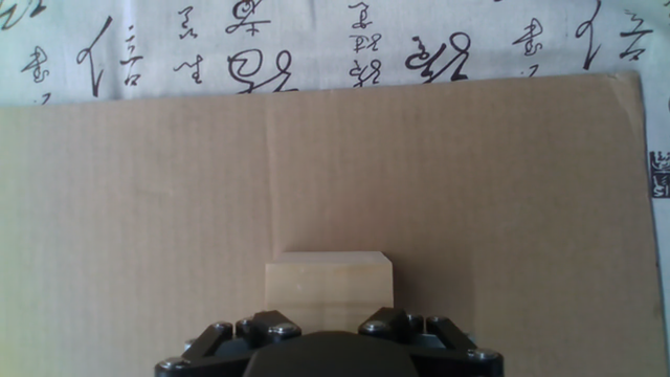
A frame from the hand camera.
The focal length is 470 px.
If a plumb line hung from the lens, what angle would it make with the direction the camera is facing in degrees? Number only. 4
